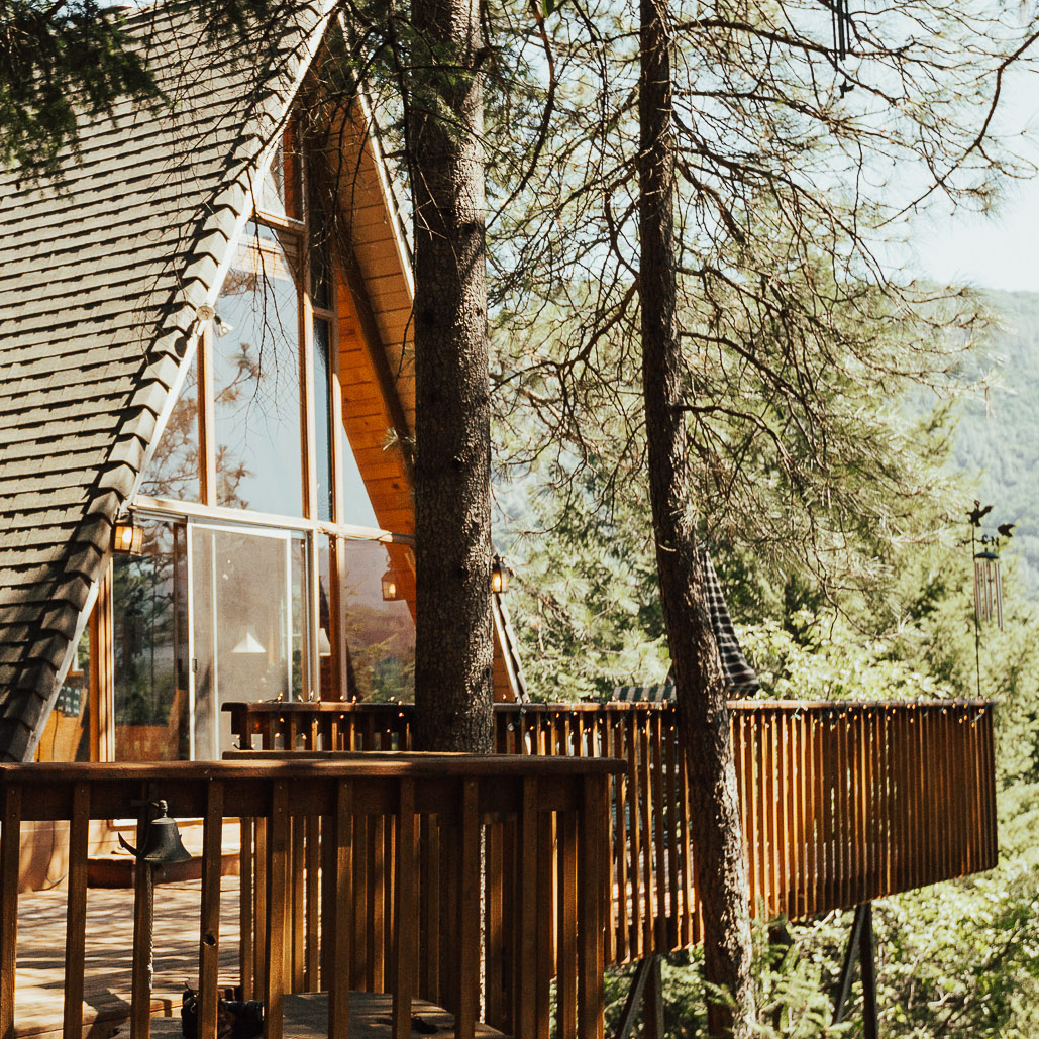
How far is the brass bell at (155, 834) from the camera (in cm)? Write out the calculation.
Endpoints: (151, 801), (183, 864)
Actual span ≈ 15.6 cm
Apparent span = √((183 − 151)² + (864 − 801)²) = 71 px
Focal length ≈ 1600 px
Depth = focal length × actual span ÷ apparent span = 1600 × 15.6 ÷ 71 = 351.5 cm
